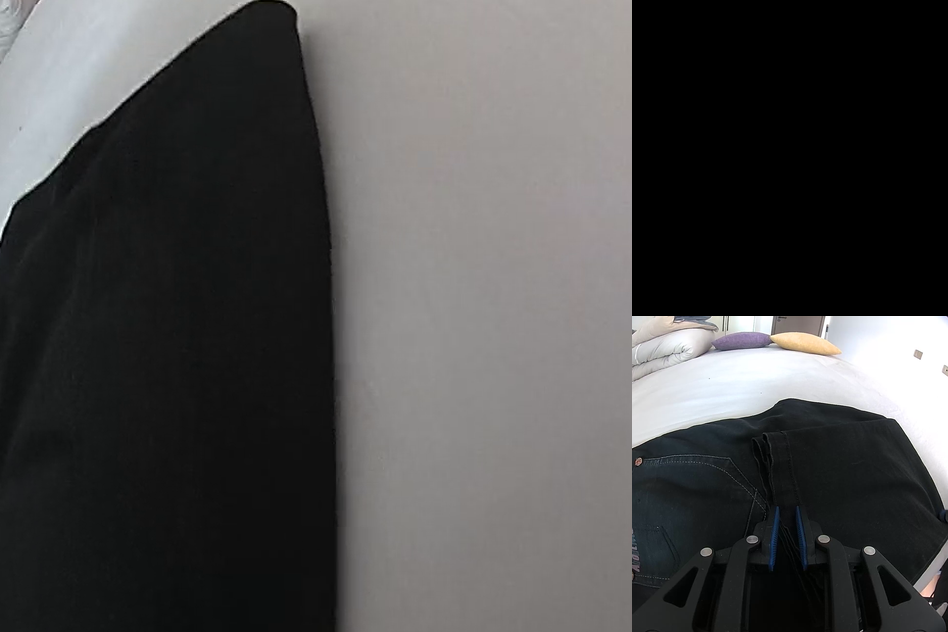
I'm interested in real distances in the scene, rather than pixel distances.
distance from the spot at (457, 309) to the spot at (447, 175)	0.040 metres.
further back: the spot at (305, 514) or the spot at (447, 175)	The spot at (447, 175).
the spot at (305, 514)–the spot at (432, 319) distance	0.052 metres.
